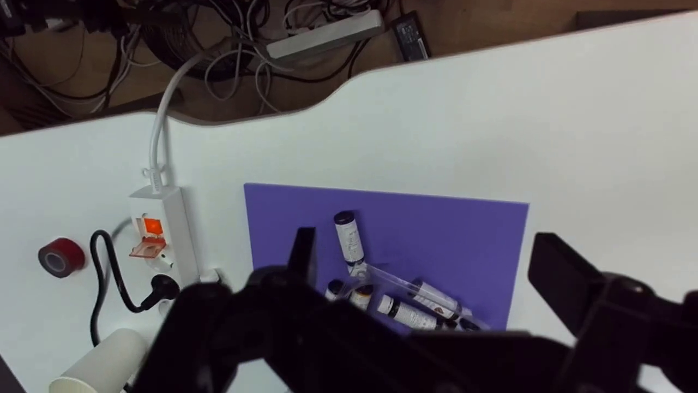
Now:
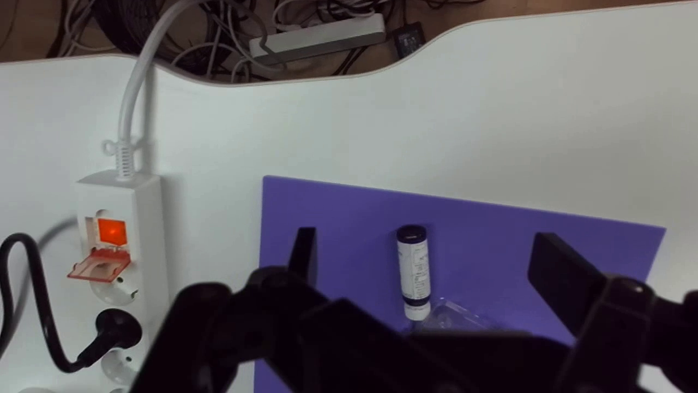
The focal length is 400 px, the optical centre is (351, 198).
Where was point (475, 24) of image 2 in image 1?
[366, 74]
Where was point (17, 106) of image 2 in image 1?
[90, 149]
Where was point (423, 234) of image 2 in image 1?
[351, 217]
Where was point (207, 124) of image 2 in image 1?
[203, 152]
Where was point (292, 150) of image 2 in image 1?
[259, 165]
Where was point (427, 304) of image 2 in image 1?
[362, 265]
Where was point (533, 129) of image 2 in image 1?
[418, 141]
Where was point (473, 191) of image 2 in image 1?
[384, 186]
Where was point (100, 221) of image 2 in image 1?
[145, 220]
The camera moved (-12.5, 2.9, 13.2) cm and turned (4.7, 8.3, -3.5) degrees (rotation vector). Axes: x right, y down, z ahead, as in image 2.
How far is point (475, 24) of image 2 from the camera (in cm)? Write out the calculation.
In image 1: (366, 74)
Lens distortion: small
Corrected for the turn = (366, 74) rotated by (-4.7, -8.3, 3.5) degrees = (315, 108)
Parallax in x = 315 - 475 = -160 px
Pixels from centre = 315 - 351 = -36 px
Depth = (focal length × move right - pixels from centre × move ahead) / parallax = (400 × (-12.5) - (-36) × 13.2) / (-160) = (-5000 - (-475.2)) / (-160) = -4524.8 / (-160) = 28.3 cm
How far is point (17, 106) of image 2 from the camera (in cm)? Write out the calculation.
In image 1: (90, 149)
Lens distortion: small
Corrected for the turn = (90, 149) rotated by (-4.7, -8.3, 3.5) degrees = (4, 159)
Parallax in y = 159 - 106 = 53 px
Pixels from centre = 159 - 198 = -39 px
Depth = (focal length × move down - pixels from centre × move ahead) / parallax = (400 × 2.9 - (-39) × 13.2) / 53 = (1160 - (-514.8)) / 53 = 1674.8 / 53 = 31.6 cm
